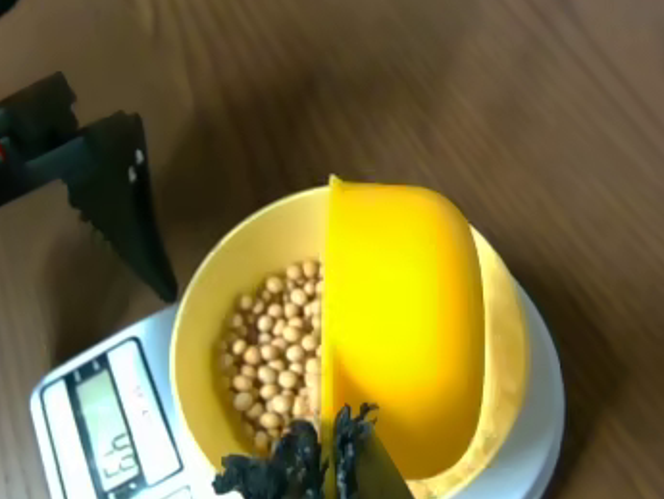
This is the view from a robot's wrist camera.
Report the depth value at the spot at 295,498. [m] 0.075m from the camera.
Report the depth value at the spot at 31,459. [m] 0.286m from the camera.
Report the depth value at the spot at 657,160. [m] 0.317m from the camera.
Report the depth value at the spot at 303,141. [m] 0.350m from the camera.
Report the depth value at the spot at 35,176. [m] 0.207m from the camera.
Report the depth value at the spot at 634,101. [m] 0.334m from the camera.
